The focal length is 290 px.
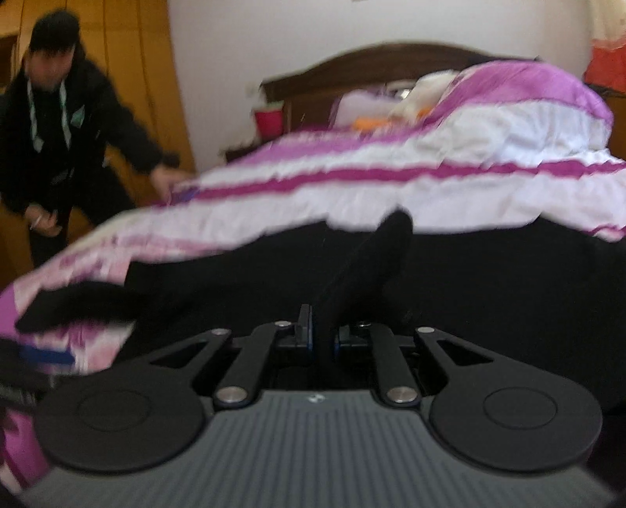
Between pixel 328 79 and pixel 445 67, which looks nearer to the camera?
pixel 445 67

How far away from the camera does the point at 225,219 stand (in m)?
0.490

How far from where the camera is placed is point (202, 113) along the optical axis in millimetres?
2400

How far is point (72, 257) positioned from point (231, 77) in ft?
7.324

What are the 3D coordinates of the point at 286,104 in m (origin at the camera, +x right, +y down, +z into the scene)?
(-0.239, -1.057, 2.030)

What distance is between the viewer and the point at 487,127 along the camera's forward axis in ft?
2.043

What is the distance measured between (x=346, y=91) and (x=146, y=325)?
2.048m

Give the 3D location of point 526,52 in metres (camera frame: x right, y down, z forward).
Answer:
(1.496, -1.376, 1.340)

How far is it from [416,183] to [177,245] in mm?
398

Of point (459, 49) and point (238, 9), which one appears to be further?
point (238, 9)

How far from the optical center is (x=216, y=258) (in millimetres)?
338

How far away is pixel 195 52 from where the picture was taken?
2.124m

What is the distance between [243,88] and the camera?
85.71 inches

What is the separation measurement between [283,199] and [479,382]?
0.482m

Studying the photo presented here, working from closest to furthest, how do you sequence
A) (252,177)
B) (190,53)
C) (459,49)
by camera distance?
(252,177), (459,49), (190,53)

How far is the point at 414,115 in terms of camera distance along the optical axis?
4.269ft

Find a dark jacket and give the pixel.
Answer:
(58, 129)

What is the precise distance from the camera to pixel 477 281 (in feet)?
0.707
